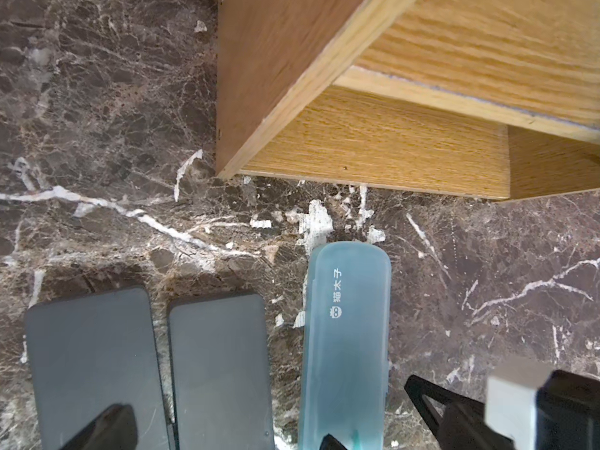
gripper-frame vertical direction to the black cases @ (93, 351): down
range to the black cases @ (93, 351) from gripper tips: 6.2 in
